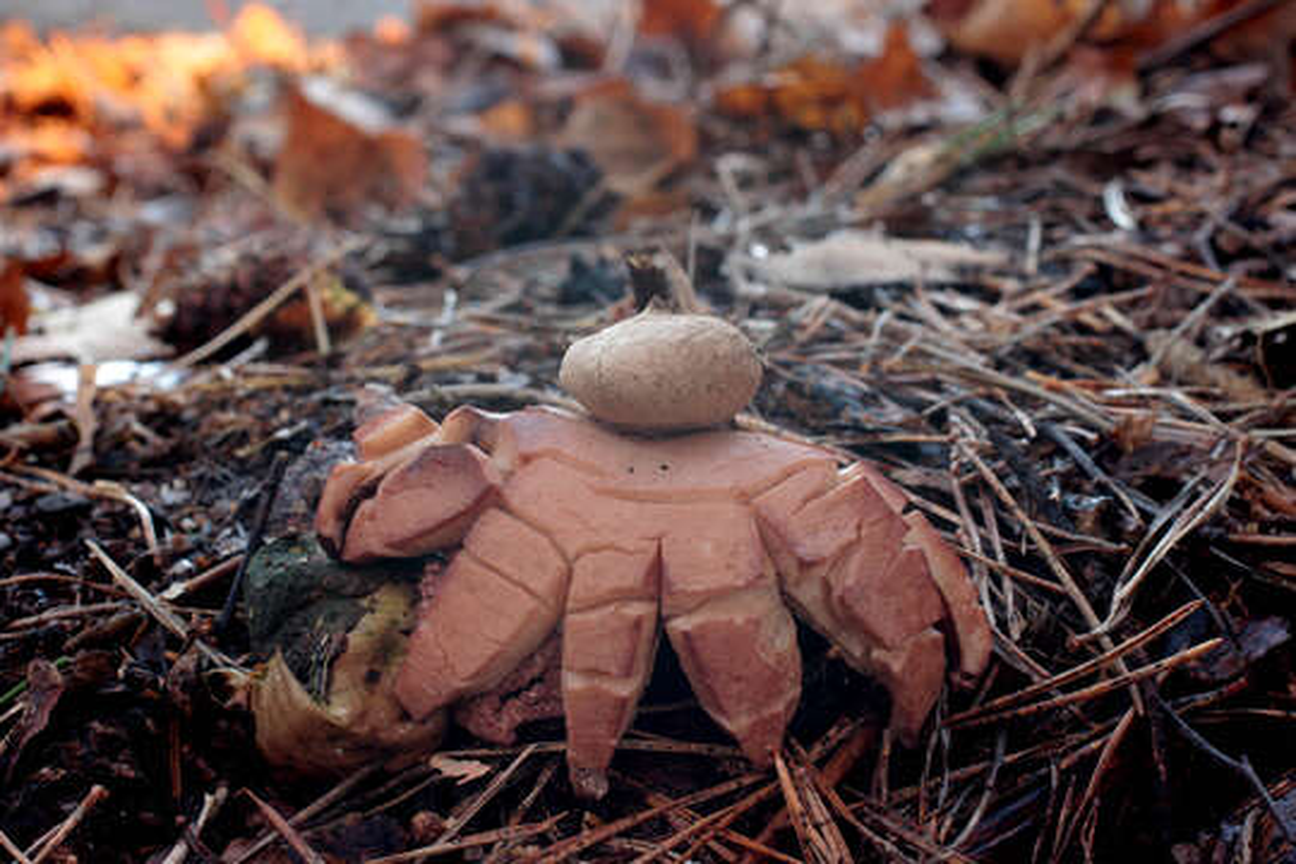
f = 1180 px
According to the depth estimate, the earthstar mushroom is 0.156 m from the camera.
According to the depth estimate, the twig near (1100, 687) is 0.169 m from the camera.
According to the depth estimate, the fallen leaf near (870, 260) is 0.260 m from the camera.
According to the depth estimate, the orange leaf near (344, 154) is 0.392 m from the camera.
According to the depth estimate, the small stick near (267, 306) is 0.258 m from the camera.
